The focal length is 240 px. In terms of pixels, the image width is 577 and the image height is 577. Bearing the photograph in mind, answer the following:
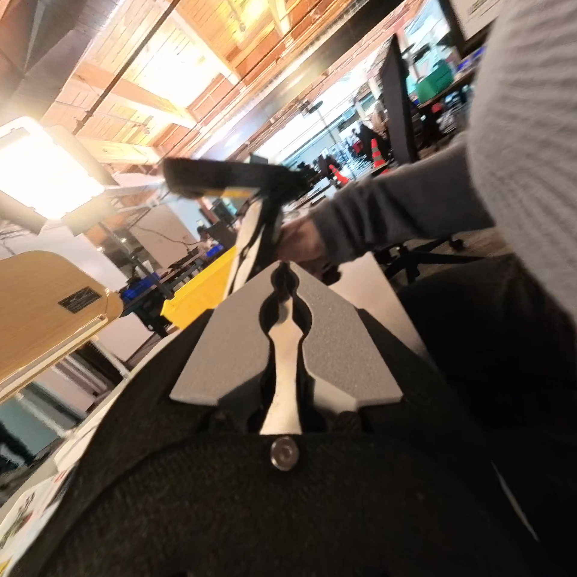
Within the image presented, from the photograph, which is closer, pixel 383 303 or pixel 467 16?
pixel 383 303

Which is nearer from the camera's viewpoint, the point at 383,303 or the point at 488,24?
the point at 383,303

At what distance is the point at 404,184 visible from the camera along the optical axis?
0.243 meters

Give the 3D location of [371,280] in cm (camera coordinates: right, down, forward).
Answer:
(10.9, -1.0, 31.7)

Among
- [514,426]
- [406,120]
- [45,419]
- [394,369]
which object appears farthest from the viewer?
[406,120]

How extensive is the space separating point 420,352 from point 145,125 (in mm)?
6467

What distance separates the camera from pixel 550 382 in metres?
0.200

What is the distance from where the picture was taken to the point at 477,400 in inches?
9.03

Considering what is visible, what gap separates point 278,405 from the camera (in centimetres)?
22.7

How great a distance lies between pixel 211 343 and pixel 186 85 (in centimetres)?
625.5

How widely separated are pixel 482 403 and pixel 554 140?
0.237 m

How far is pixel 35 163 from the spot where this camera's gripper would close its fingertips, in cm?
98.8

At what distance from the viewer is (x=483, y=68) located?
10.0cm

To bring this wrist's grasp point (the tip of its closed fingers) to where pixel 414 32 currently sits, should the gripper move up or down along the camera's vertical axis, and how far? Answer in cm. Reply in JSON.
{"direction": "up", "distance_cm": 499.6}

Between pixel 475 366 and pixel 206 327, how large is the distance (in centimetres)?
29.3

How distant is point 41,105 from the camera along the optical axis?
2113 mm

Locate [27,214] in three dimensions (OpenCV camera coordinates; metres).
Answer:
(-0.834, -0.238, 0.775)

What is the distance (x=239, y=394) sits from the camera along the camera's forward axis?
0.066m

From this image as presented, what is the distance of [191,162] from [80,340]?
1.631 feet

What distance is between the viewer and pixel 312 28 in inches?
177.18

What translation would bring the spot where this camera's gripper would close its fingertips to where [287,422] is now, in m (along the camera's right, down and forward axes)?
(-0.001, 0.128, 0.051)

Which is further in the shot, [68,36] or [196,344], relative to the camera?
[68,36]

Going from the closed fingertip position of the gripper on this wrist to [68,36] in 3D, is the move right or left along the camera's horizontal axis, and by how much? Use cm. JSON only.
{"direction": "left", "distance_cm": 161.4}

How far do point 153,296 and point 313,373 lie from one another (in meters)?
3.117

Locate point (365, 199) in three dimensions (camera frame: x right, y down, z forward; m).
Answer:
(0.075, -0.087, 0.235)

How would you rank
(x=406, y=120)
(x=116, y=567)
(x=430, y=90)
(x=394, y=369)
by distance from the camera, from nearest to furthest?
1. (x=116, y=567)
2. (x=394, y=369)
3. (x=406, y=120)
4. (x=430, y=90)

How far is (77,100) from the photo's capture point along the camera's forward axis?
10.900 ft
